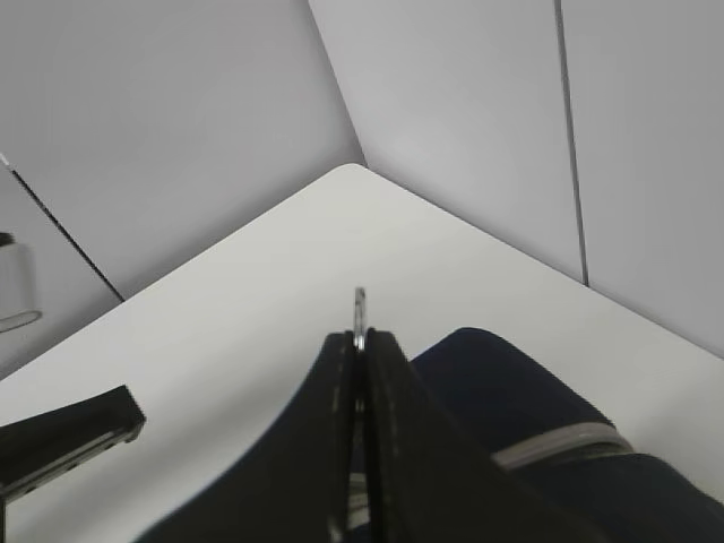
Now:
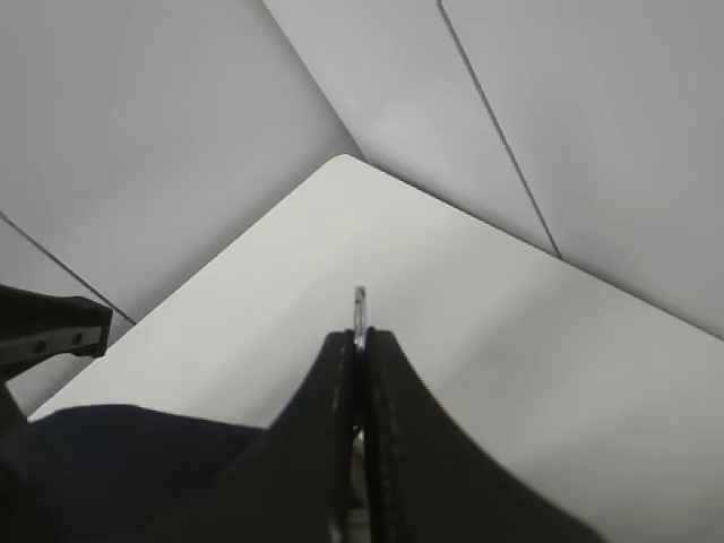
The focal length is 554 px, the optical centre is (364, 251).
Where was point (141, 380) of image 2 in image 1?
[146, 356]
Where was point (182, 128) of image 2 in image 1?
[209, 115]
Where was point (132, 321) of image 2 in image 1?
[121, 298]
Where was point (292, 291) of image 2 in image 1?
[313, 285]
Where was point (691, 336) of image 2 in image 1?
[700, 355]
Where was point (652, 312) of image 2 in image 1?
[666, 334]
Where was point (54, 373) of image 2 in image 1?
[31, 341]
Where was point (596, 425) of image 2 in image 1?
[628, 419]
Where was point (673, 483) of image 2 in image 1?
[695, 464]
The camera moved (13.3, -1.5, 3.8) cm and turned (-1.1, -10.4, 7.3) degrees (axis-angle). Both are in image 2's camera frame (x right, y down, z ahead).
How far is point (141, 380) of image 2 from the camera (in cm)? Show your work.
In image 1: (146, 356)
Lens distortion: small
With the camera's turn undone = (146, 356) rotated by (1.1, 10.4, -7.3) degrees = (269, 359)
Parallax in x = 269 - 141 = 128 px
Pixels from centre = 269 - 364 = -95 px
Depth = (focal length · move right - pixels from centre · move ahead) / parallax = (554 · 13.3 - (-95) · 3.8) / 128 = (7368.2 - (-361)) / 128 = 7729.2 / 128 = 60.4 cm
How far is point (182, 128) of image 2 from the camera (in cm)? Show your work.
In image 1: (209, 115)
Lens distortion: small
With the camera's turn undone = (209, 115) rotated by (1.1, 10.4, -7.3) degrees = (297, 123)
Parallax in x = 297 - 182 = 115 px
Pixels from centre = 297 - 364 = -67 px
Depth = (focal length · move right - pixels from centre · move ahead) / parallax = (554 · 13.3 - (-67) · 3.8) / 115 = (7368.2 - (-254.6)) / 115 = 7622.8 / 115 = 66.3 cm
